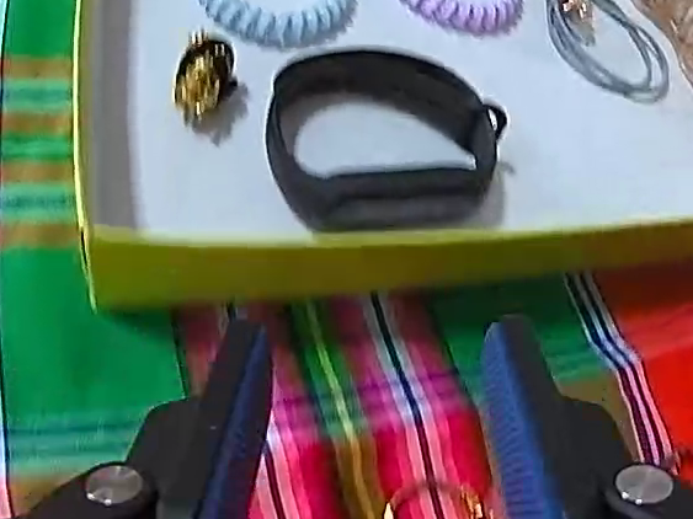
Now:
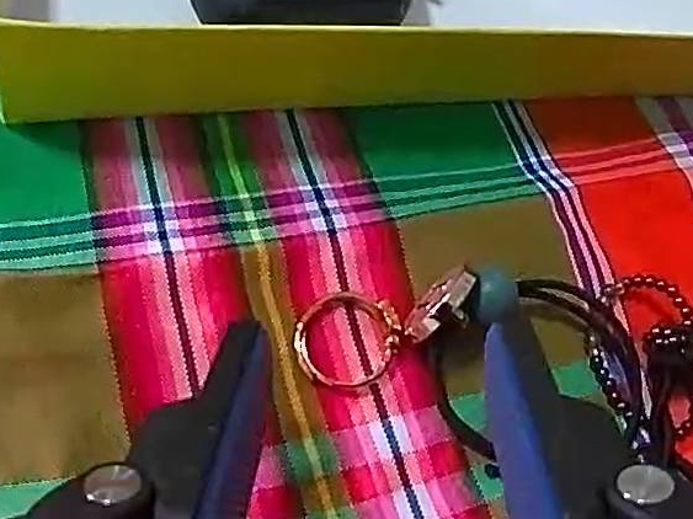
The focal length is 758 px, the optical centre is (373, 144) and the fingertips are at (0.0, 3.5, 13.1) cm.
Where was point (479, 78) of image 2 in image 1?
[554, 257]
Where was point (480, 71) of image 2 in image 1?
[556, 253]
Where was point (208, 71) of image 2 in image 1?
[298, 261]
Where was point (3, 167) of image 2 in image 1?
[99, 358]
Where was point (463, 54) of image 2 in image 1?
[545, 249]
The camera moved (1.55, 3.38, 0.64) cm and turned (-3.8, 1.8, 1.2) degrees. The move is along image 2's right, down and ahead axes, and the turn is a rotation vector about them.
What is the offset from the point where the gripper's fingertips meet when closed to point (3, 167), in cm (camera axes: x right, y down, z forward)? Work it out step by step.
Same point in image 1: (99, 358)
Lens distortion: too large to triangulate
Estimated depth ~ 15.4 cm
Right of the camera ~ -8.2 cm
Down from the camera ~ 0.5 cm
Offset = (right, down, depth) - fingertips = (-8.2, 0.5, 15.4) - (0.0, 3.5, 13.1) = (-8.2, -3.0, 2.3) cm
Is that point where the fingertips would close? no
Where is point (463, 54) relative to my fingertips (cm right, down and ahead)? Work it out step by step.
Same point in image 1: (545, 249)
Lens distortion: small
Corrected for the turn = (545, 249) rotated by (3.8, -1.8, -1.2) degrees = (521, 194)
Disparity in y = 194 - 54 = 140 px
Pixels from centre = 194 - 144 = 50 px
Depth = (focal length * move down - pixels from centre * move ahead) / disparity = (758 * 3.38 - 50 * 0.64) / 140 = (2562.04 - 32) / 140 = 2530.04 / 140 = 18.1 cm
Right of the camera = (x - centre x) * depth / focal length = (463 - 373) * 18.1 / 758 = 2.1 cm
Down from the camera = (y - centre y) * depth / focal length = (54 - 144) * 18.1 / 758 = -2.1 cm
Offset = (right, down, depth) - fingertips = (2.1, -2.1, 18.1) - (0.0, 3.5, 13.1) = (2.1, -5.6, 5.0) cm
Is that point where the fingertips would close? no
